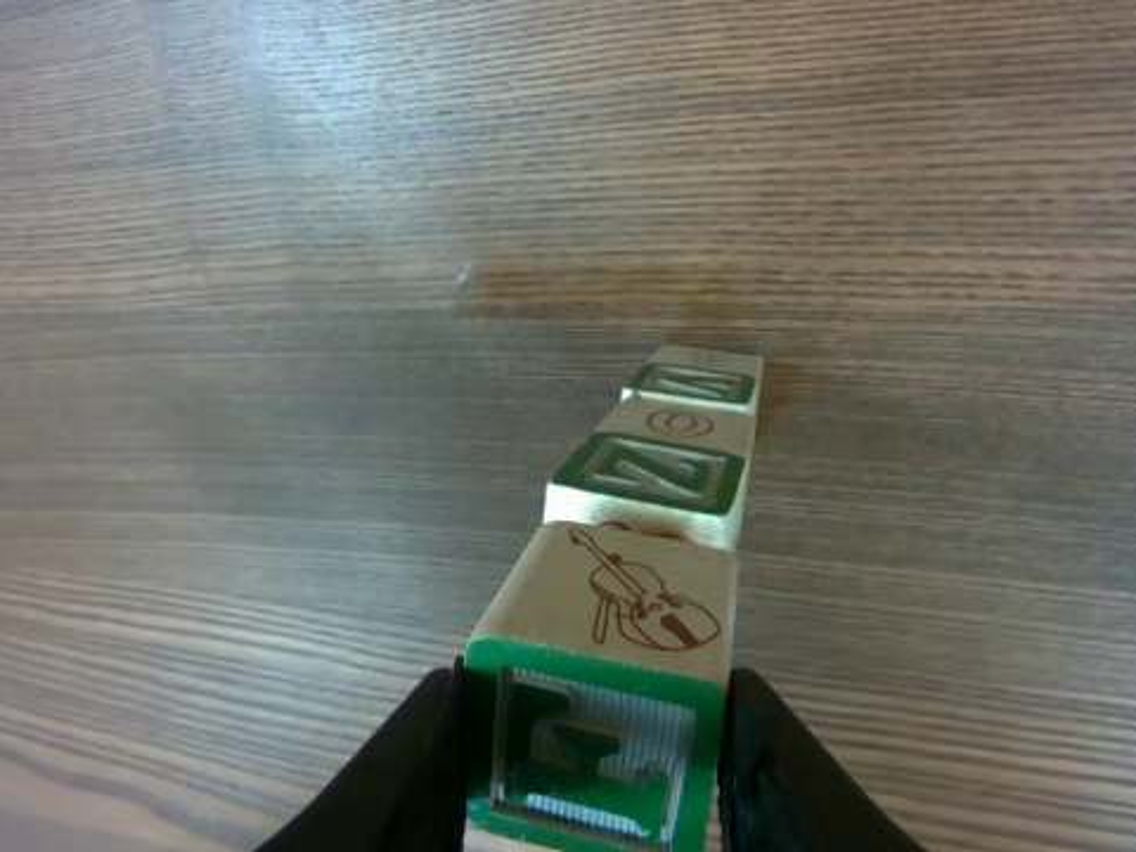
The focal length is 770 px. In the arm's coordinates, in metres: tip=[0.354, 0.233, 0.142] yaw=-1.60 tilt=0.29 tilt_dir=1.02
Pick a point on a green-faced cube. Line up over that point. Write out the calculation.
Green-faced cube: pixel (607, 628)
Where the gripper would land: (594, 705)
Gap right in the image ~ 0.002 m
Gap up in the image ~ 0.011 m
Image right, in the arm's axes = (cos(yaw), sin(yaw)) = (cos(-1.60), sin(-1.60)) = (-0.029, -1.000)
Image up, in the arm's axes = (-sin(yaw), cos(yaw)) = (1.000, -0.029)
Move = gap right * image right + gap up * image up = 0.002 * (-0.029, -1.000) + 0.011 * (1.000, -0.029) = (0.011, -0.002) m
Target = tip + move = (0.354, 0.233) + (0.011, -0.002) = (0.365, 0.231) m
Length of the move = sqrt(0.011**2 + (-0.002)**2) = 0.011 m
Lined up before the move (within 0.02 m)? 0.011 < 0.02, so yes
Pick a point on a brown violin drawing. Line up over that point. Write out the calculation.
Brown violin drawing: pixel (663, 623)
Where the gripper would land: (594, 705)
Gap right in the image ~ 0.008 m
Gap up in the image ~ 0.010 m
Image right, in the arm's axes = (cos(yaw), sin(yaw)) = (cos(-1.60), sin(-1.60)) = (-0.029, -1.000)
Image up, in the arm's axes = (-sin(yaw), cos(yaw)) = (1.000, -0.029)
Move = gap right * image right + gap up * image up = 0.008 * (-0.029, -1.000) + 0.010 * (1.000, -0.029) = (0.010, -0.008) m
Target = tip + move = (0.354, 0.233) + (0.010, -0.008) = (0.364, 0.225) m
Length of the move = sqrt(0.010**2 + (-0.008)**2) = 0.013 m
Lined up before the move (within 0.02 m)? 0.013 < 0.02, so yes
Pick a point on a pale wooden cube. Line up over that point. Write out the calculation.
Pale wooden cube: pixel (654, 476)
Where the gripper would land: (594, 705)
Gap right in the image ~ -0.001 m
Gap up in the image ~ 0.014 m
Image right, in the arm's axes = (cos(yaw), sin(yaw)) = (cos(-1.60), sin(-1.60)) = (-0.029, -1.000)
Image up, in the arm's axes = (-sin(yaw), cos(yaw)) = (1.000, -0.029)
Move = gap right * image right + gap up * image up = -0.001 * (-0.029, -1.000) + 0.014 * (1.000, -0.029) = (0.014, 0.001) m
Target = tip + move = (0.354, 0.233) + (0.014, 0.001) = (0.368, 0.234) m
Length of the move = sqrt(0.014**2 + 0.001**2) = 0.014 m
Lined up before the move (within 0.02 m)? 0.014 < 0.02, so yes
